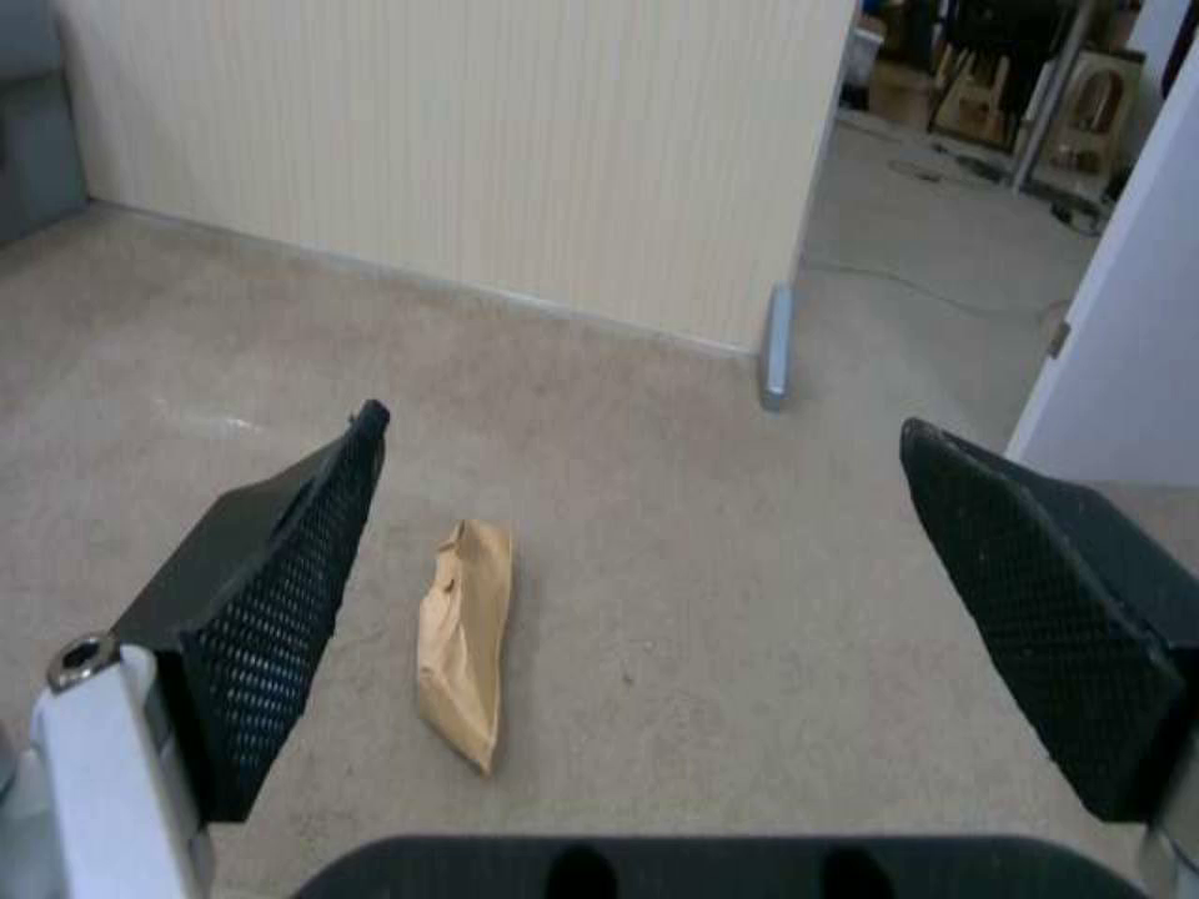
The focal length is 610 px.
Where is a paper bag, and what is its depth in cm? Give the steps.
Pixel: (465, 639)
Edges: (417, 642), (504, 650)
Span in pixels = √((504 - 417)² + (650 - 642)²) = 87 px
True span ≈ 7.7 cm
Distance = focal length · true span / span in pixels = 610 · 7.7 / 87 = 54.0 cm
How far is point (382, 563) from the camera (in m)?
0.634
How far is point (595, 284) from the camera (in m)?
1.078
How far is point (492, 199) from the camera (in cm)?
103.0
